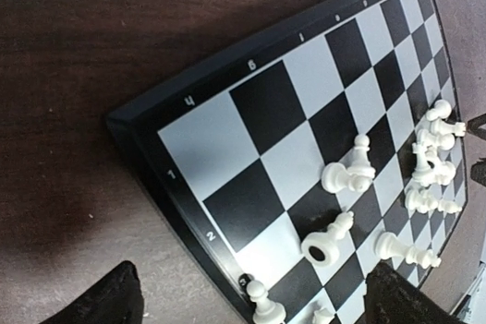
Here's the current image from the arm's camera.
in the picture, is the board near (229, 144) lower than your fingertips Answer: No
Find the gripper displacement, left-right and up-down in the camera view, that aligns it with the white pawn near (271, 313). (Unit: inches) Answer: Right: 0.3 inches, then down: 2.3 inches
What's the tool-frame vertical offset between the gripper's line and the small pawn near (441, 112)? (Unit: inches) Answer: Up: 0.1 inches
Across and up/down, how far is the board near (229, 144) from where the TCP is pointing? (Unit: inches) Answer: Left: 0.4 inches, then up: 1.1 inches
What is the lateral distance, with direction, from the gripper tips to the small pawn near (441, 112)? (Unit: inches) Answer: Right: 6.0 inches
